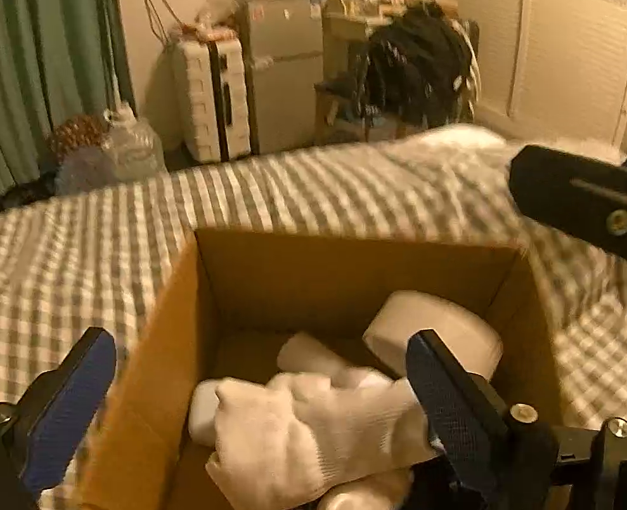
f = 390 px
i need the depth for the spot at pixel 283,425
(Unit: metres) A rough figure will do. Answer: Looks like 0.18 m.
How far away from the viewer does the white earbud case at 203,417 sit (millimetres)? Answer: It's roughly 230 mm from the lens.
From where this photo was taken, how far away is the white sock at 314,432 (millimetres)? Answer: 180 mm from the camera.
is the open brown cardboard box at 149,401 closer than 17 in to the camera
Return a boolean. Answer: true
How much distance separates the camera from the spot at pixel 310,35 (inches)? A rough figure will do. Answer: That's 66 in.
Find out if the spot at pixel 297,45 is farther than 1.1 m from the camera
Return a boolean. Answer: true
